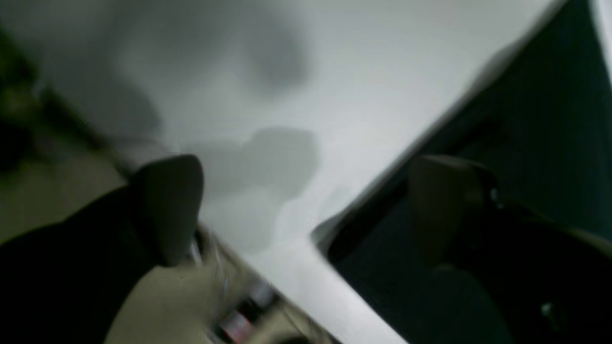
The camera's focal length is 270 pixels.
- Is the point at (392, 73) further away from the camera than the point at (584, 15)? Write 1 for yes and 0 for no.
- 0
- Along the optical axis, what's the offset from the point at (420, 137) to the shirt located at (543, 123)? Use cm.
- From the viewpoint, the shirt located at (543, 123) is farther than the point at (420, 137) by approximately 3.2 centimeters.
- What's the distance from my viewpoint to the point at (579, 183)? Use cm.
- From where the picture was taken, the point at (579, 183) is about 25.8 centimeters away.
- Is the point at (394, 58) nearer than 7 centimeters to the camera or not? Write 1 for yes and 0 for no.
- 0
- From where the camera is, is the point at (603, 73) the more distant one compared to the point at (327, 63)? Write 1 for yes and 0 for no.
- 1
